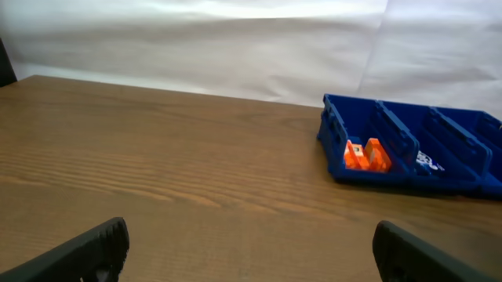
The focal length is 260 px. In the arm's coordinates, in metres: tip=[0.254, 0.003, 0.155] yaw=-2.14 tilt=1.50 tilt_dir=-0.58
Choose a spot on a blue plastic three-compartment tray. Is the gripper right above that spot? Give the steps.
Blue plastic three-compartment tray: pixel (456, 134)
Going straight down, the gripper lands: below the picture
Gap right in the picture ≈ 0.317 m
Gap up in the picture ≈ 0.295 m
Picture right, in the arm's axes = (cos(yaw), sin(yaw)) = (cos(-2.14), sin(-2.14)) = (-0.539, -0.842)
Picture up, in the arm's axes = (-sin(yaw), cos(yaw)) = (0.842, -0.539)
Move = gap right × picture right + gap up × picture up = 0.317 × (-0.539, -0.842) + 0.295 × (0.842, -0.539) = (0.078, -0.426) m
New position = tip + move = (0.254, 0.003) + (0.078, -0.426) = (0.332, -0.423) m
Distance to move = √(0.078² + (-0.426)²) = 0.433 m
Lined up (within 0.02 m)? 0.433 ≥ 0.02, so no
